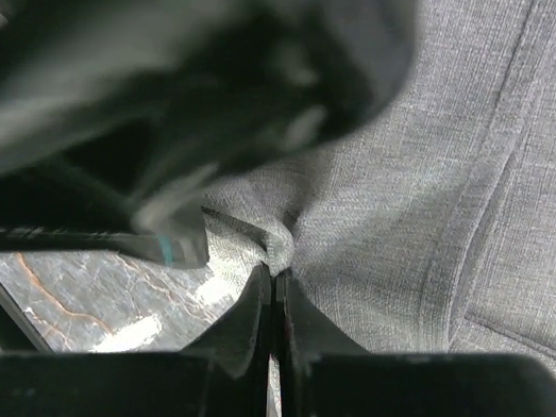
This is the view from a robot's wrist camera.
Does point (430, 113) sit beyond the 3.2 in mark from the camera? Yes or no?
yes
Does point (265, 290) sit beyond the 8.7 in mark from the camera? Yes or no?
no
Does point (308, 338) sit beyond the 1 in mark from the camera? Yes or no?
yes
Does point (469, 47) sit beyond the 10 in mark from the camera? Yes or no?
no
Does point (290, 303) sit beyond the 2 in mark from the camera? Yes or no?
yes
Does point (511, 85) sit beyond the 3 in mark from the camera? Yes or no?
yes
